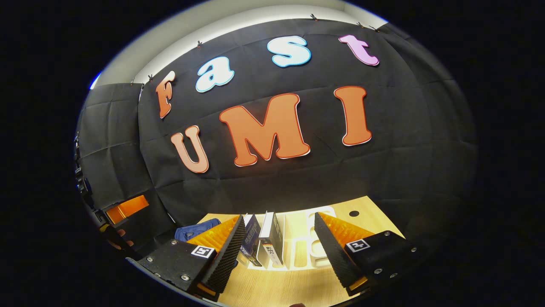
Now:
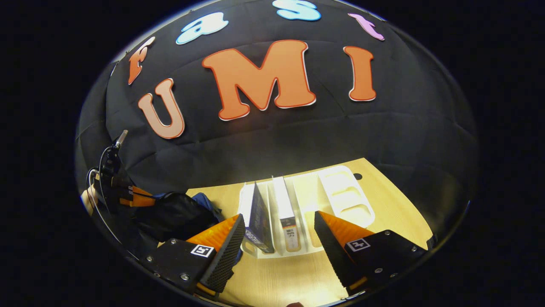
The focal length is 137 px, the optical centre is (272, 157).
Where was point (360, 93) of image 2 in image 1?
[353, 137]
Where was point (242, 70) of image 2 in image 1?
[249, 127]
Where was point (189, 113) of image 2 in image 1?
[212, 156]
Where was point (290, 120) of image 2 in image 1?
[290, 167]
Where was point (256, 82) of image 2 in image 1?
[260, 137]
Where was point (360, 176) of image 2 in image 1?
[357, 213]
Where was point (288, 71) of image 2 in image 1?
[285, 126]
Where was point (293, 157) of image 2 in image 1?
[296, 197]
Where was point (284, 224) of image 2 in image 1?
[263, 242]
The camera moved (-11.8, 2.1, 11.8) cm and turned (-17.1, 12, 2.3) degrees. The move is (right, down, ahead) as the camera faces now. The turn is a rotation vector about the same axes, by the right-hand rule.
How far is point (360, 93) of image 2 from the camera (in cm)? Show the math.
In image 1: (353, 137)
Lens distortion: too large to triangulate
Depth ≈ 41.9 cm
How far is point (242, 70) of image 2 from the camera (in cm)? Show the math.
In image 1: (249, 127)
Lens distortion: too large to triangulate
Depth ≈ 35.1 cm
